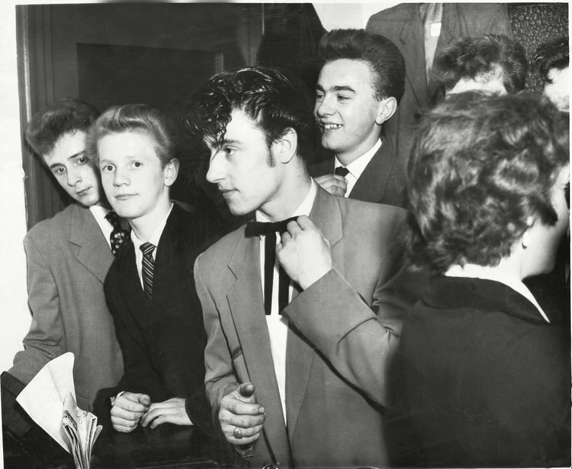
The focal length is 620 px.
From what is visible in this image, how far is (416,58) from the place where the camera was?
2107 millimetres

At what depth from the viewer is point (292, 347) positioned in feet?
6.88

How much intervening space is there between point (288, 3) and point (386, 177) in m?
0.68

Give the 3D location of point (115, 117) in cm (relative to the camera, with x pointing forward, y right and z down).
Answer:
(212, -58, -40)

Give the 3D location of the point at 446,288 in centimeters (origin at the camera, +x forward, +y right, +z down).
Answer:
(198, 51, 17)

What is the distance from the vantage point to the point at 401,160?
6.83 feet

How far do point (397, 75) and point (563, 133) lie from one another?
1.95ft

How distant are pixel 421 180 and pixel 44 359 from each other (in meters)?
1.44

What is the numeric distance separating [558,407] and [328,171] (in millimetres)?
1147

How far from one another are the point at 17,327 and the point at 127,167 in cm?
70

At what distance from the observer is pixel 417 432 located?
84.5 inches

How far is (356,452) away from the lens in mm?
2137

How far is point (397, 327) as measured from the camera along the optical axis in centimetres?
206

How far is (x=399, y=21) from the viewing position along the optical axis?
83.1 inches

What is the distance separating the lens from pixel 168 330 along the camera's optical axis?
2156mm

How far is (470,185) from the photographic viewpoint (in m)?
1.99

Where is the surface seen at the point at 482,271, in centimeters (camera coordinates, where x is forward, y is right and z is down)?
(202, 64, 12)

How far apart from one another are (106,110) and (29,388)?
102 cm
